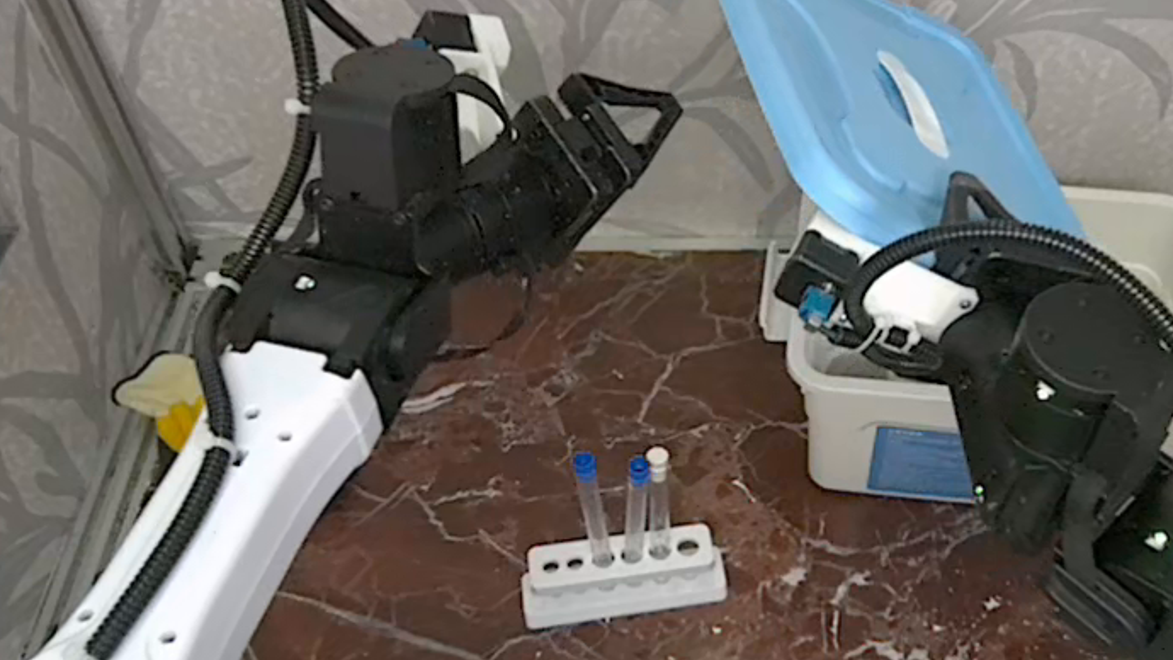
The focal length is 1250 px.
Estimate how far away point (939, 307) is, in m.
0.632
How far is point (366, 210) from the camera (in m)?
0.585
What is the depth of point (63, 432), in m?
1.099
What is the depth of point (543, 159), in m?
0.674
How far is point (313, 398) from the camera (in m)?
0.531
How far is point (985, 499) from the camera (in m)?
0.578
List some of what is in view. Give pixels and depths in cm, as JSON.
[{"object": "white test tube rack", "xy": [568, 580], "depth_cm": 96.6}]
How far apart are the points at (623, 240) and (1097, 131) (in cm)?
47.7
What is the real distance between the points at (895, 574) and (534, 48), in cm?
55.5
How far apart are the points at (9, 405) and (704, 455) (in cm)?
57.1
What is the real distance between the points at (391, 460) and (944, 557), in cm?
48.0
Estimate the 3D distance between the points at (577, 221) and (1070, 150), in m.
0.698
